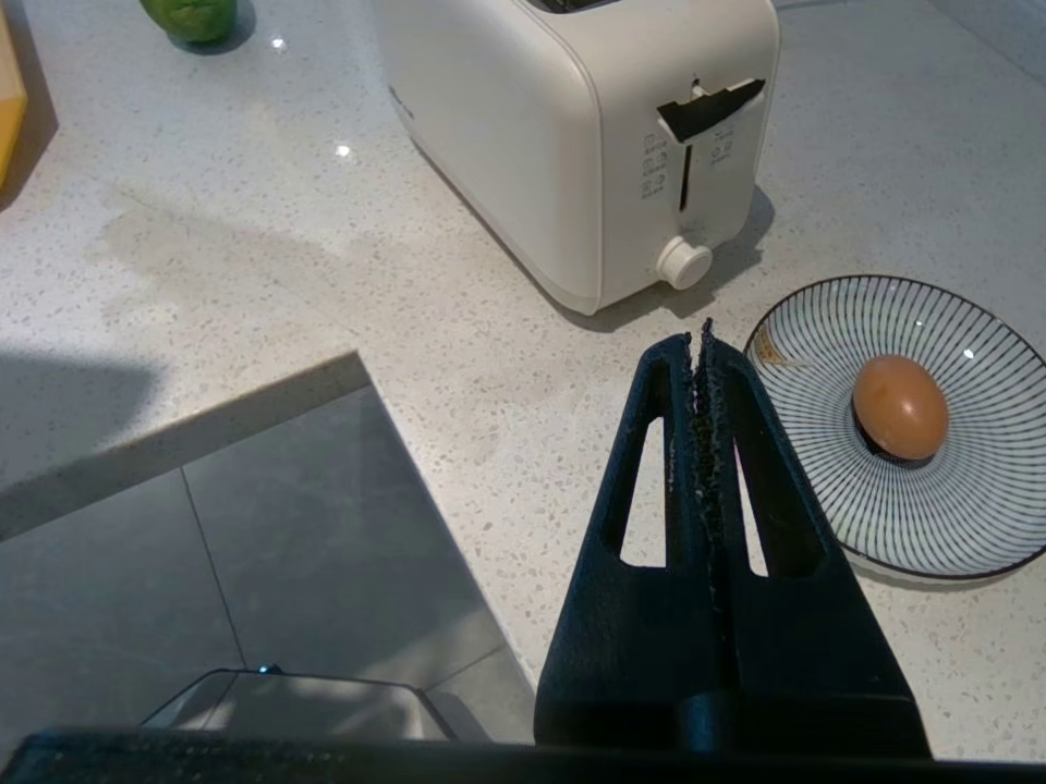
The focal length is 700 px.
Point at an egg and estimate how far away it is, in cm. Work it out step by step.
Pixel: (899, 406)
Edge pixels: (857, 378), (944, 437)
Apparent span = sqrt((944 - 857)**2 + (437 - 378)**2) = 105 px
True span ~ 5.3 cm
Distance = focal length * true span / apparent span = 700 * 5.3 / 105 = 35.3 cm
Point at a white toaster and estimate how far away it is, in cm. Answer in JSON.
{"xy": [578, 132], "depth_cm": 29.4}
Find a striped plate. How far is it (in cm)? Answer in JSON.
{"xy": [993, 511], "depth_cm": 36.3}
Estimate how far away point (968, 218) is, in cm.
49.6
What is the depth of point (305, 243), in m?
0.434
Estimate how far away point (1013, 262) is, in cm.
47.6
